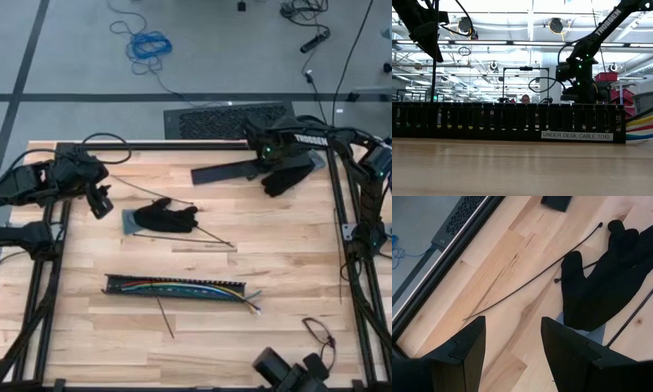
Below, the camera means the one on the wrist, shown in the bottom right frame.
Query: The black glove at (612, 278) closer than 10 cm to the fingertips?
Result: no
